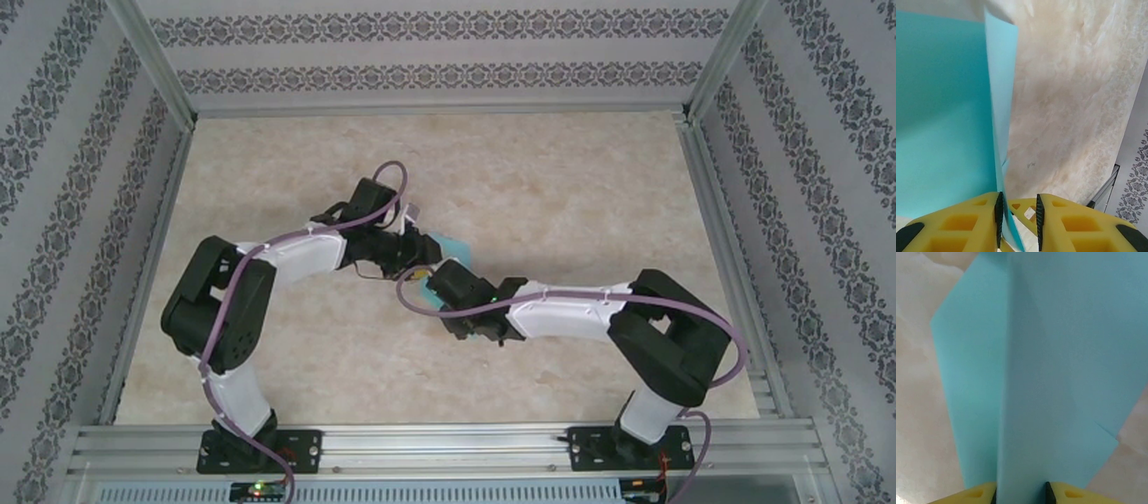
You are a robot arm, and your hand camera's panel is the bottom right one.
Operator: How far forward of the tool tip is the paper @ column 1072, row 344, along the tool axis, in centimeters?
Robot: 4.3 centimeters
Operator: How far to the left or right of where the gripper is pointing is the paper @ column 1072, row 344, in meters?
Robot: 0.022 meters right
